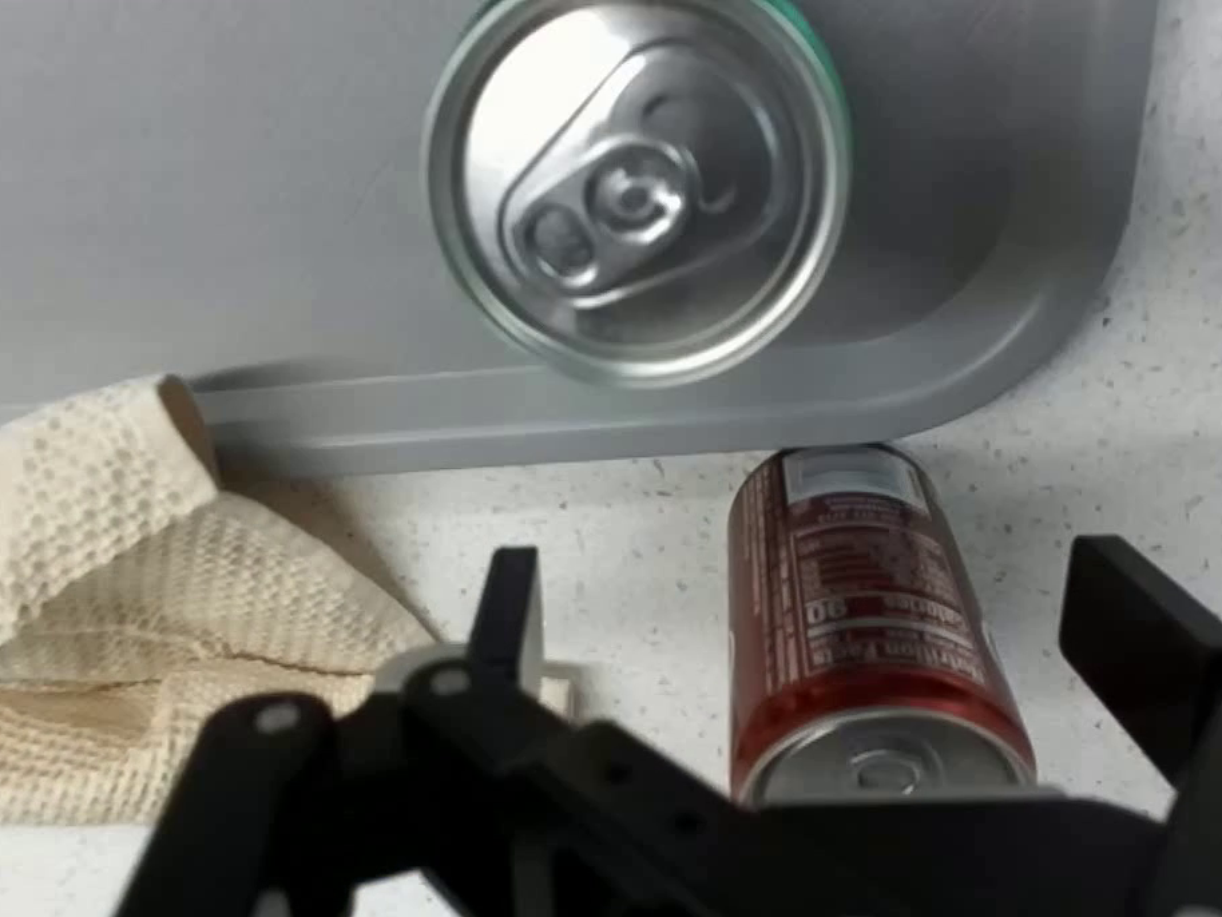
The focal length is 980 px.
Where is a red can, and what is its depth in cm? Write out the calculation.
Location: (857, 616)
Opposite edges: (729, 627), (980, 617)
Size in the image = √((980 − 729)² + (627 − 617)²) = 251 px
Real size ≈ 5.2 cm
Distance = focal length × real size ÷ size in the image = 980 × 5.2 ÷ 251 = 20.3 cm
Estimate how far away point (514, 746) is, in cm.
9.9
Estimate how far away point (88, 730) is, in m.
0.282
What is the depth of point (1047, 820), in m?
0.091
